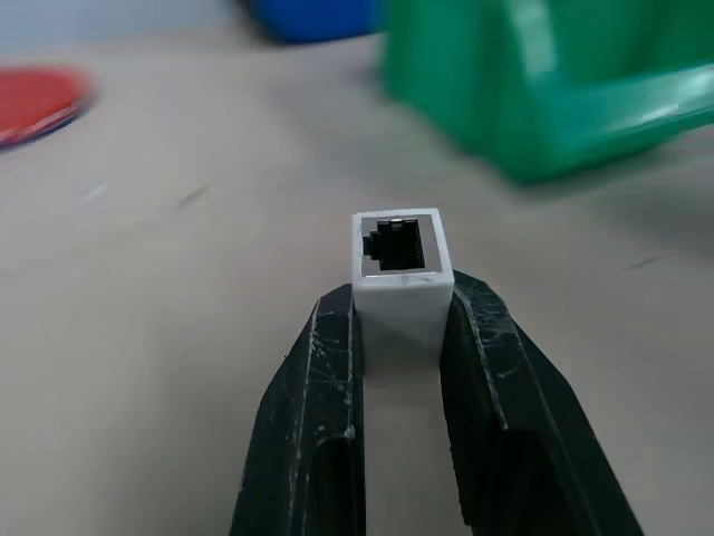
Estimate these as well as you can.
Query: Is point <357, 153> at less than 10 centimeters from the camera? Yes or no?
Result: no
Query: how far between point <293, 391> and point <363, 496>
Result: 2 centimeters
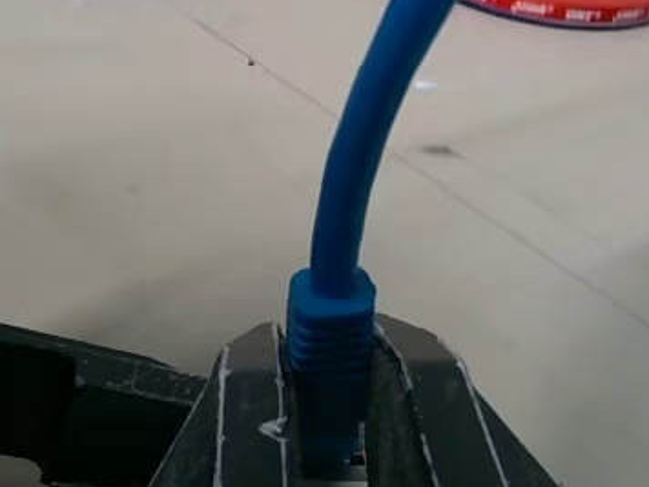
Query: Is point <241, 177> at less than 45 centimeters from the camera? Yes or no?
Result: yes
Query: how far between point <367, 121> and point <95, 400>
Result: 6 centimeters
